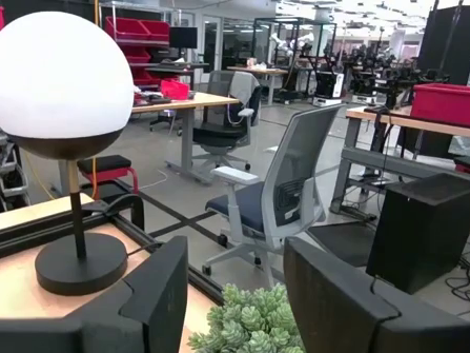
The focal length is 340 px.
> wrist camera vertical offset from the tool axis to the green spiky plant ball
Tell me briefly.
Moving 17.5 centimeters down aligns it.
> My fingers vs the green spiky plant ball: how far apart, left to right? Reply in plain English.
3.2 centimeters to the right to line up with the green spiky plant ball.
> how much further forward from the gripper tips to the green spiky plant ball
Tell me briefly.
13.3 centimeters.
